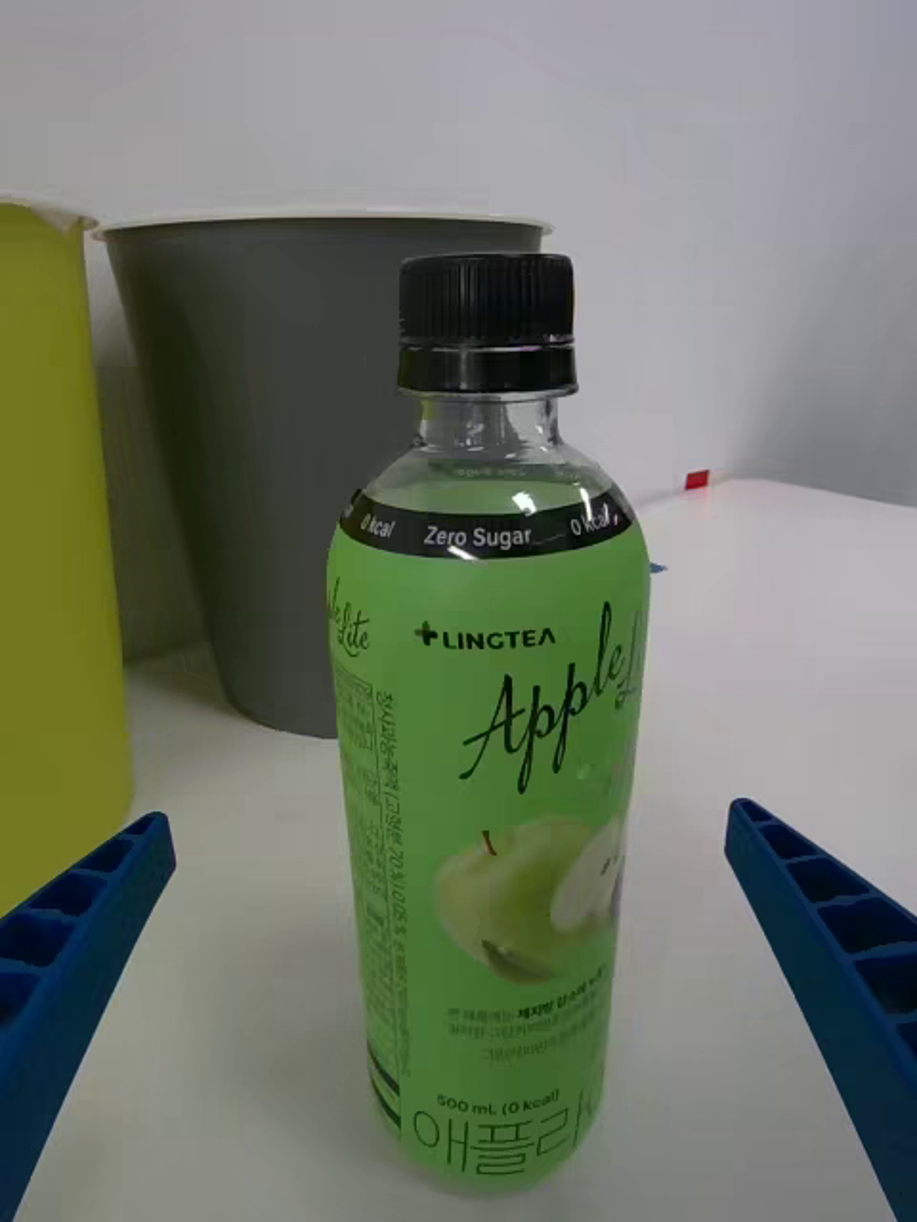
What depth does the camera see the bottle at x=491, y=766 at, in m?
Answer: About 0.131 metres
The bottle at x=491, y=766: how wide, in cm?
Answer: About 5.9 centimetres
